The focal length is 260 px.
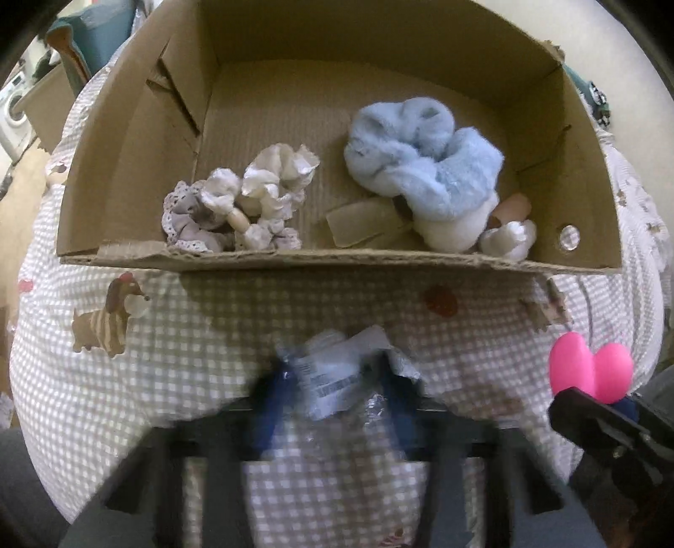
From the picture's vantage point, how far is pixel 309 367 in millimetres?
116

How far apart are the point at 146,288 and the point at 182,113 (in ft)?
0.34

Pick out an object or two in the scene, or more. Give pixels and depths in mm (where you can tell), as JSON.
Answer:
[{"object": "fluffy blue scrunchie", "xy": [426, 156], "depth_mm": 133}, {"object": "crinkly clear packet", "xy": [337, 367]}, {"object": "cardboard box", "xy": [295, 261]}, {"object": "frilly grey-white scrunchie", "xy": [188, 223], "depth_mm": 113}]

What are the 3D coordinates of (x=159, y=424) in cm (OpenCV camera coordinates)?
(-8.3, 6.5, 8.9)

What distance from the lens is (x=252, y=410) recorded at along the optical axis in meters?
0.08

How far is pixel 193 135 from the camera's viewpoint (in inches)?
5.14

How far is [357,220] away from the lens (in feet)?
0.48

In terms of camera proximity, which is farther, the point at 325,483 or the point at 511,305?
the point at 511,305

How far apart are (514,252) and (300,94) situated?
19.2 centimetres

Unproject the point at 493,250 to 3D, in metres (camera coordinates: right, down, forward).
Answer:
(0.112, -0.025, 0.157)

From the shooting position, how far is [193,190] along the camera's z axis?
11.3cm

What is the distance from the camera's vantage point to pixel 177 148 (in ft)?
0.37

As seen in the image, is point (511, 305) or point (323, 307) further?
point (511, 305)

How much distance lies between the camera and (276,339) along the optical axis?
0.13 metres

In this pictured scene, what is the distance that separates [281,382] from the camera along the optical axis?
0.10 metres

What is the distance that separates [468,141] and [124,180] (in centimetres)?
17.0

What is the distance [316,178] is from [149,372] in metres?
0.15

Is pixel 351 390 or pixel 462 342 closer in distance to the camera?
pixel 351 390
